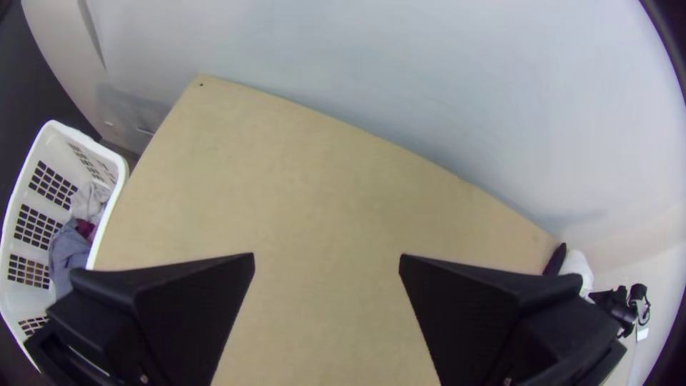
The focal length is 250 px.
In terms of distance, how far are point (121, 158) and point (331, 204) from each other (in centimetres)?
38.5

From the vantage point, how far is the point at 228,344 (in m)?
0.28

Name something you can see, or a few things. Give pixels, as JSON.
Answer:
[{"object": "dark red cloth", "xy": [83, 229]}, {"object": "pale grey cloth", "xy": [90, 201]}, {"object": "blue-grey cloth", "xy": [68, 250]}]

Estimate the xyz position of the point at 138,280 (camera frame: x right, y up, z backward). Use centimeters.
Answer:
(-4.6, -2.1, -4.6)

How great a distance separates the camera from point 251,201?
356 millimetres

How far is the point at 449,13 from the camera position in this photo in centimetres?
22.1

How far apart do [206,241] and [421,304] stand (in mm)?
317

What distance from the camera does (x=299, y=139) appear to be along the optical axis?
16.08 inches

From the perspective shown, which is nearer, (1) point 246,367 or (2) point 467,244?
(1) point 246,367

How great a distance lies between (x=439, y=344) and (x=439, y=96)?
387mm

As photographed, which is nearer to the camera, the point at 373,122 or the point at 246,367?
the point at 246,367

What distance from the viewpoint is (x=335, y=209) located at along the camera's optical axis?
0.38 meters

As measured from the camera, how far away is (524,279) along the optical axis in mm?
47

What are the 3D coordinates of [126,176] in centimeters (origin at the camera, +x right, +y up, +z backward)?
(-34.1, 3.7, -31.9)

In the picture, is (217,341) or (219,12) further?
(219,12)

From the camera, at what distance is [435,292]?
7.5 cm

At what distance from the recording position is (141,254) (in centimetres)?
28.8

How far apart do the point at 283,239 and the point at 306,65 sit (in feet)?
0.92
